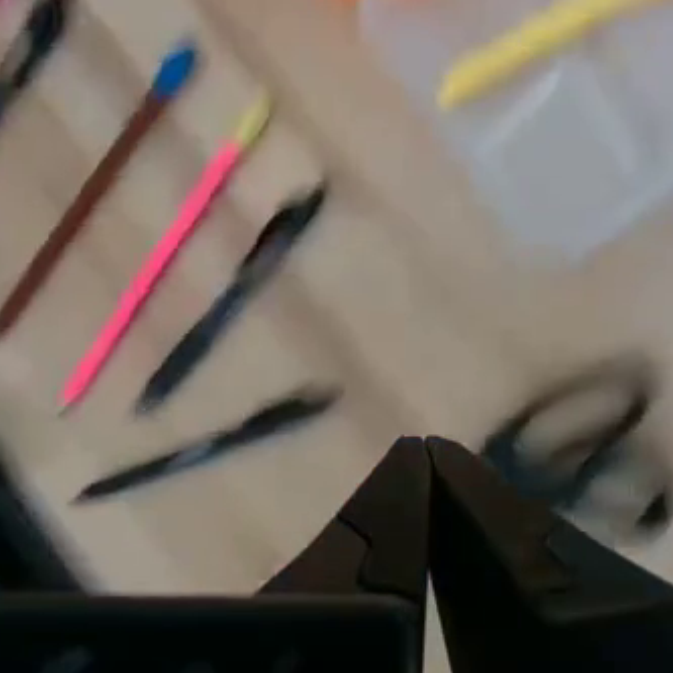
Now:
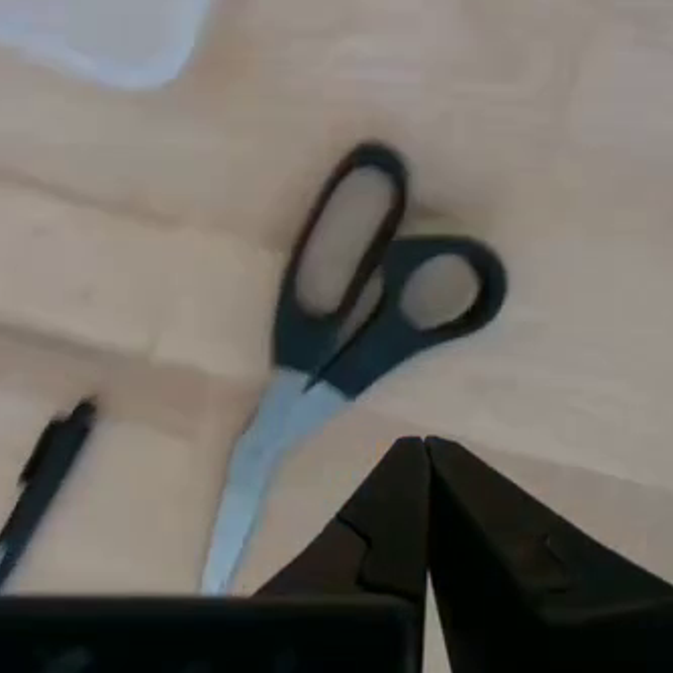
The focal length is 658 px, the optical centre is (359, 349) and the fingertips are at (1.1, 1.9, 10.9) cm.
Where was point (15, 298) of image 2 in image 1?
[341, 300]
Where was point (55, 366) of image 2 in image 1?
[328, 357]
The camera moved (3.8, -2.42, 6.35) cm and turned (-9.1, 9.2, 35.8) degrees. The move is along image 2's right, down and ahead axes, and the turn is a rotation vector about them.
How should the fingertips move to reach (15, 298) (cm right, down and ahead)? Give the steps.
In image 1: (341, 300)
Lens distortion: small
Without the rotation = (341, 300) rotated by (9.1, -9.2, -35.8) degrees = (180, 251)
Disparity in x = 180 - 15 = 165 px
Pixels from centre = 180 - 359 = -179 px
Depth = (focal length * move right - pixels from centre * move ahead) / disparity = (658 * 3.8 - (-179) * 6.35) / 165 = (2500.4 - (-1136.65)) / 165 = 3637.05 / 165 = 22.0 cm
Right of the camera = (x - centre x) * depth / focal length = (15 - 359) * 22.0 / 658 = -11.5 cm
Down from the camera = (y - centre y) * depth / focal length = (298 - 349) * 22.0 / 658 = -1.7 cm
Offset = (right, down, depth) - fingertips = (-11.5, -1.7, 22.0) - (1.1, 1.9, 10.9) = (-12.6, -3.6, 11.1) cm
Would closing now pinch that exact spot? no
